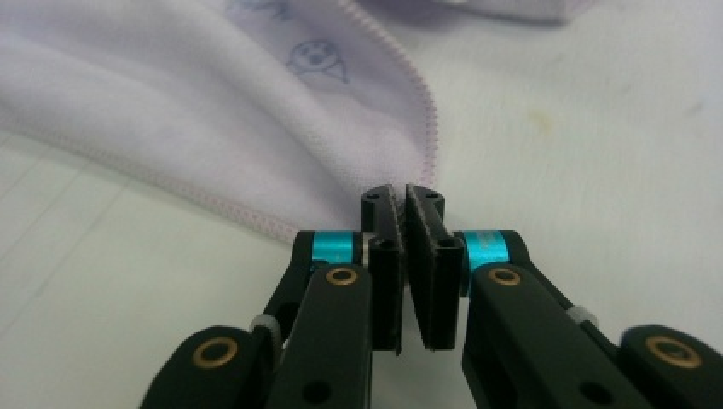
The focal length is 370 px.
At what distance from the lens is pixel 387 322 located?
0.263ft

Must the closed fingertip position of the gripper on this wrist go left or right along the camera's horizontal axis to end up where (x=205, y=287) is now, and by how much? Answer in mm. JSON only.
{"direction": "left", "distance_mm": 56}

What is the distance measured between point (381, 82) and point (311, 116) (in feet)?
0.108

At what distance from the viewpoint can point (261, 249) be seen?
11.1cm

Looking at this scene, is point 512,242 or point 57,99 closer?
point 512,242

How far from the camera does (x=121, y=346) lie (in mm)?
105

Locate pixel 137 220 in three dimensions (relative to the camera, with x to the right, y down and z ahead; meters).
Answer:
(-0.074, 0.006, 0.123)

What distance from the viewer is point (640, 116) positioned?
131 millimetres

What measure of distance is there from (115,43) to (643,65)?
0.219 m

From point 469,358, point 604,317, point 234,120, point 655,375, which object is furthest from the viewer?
point 234,120

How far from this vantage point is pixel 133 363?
0.102 m

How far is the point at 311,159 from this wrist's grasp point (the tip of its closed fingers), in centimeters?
3.2

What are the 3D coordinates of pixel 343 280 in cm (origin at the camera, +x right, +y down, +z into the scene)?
(-0.3, 1.4, 6.9)

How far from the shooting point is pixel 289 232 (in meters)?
0.099

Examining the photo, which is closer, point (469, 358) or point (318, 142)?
point (469, 358)

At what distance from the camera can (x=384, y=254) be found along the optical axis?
78 millimetres

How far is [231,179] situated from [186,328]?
0.045 meters

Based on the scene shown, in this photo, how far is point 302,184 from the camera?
0.364 feet

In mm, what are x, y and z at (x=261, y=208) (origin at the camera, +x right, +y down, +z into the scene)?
(-28, 1, 103)

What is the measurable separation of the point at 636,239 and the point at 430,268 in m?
0.077

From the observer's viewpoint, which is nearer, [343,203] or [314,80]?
[343,203]

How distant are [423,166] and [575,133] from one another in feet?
0.200

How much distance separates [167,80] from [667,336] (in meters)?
0.167

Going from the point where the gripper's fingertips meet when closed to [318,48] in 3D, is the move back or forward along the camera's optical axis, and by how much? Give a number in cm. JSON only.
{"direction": "forward", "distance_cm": 3.7}

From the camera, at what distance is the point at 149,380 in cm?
10.0

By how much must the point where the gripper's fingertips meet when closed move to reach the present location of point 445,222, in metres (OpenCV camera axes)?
(0.017, -0.001, 0.002)

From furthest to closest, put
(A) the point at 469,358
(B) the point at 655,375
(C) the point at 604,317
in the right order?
(C) the point at 604,317
(A) the point at 469,358
(B) the point at 655,375
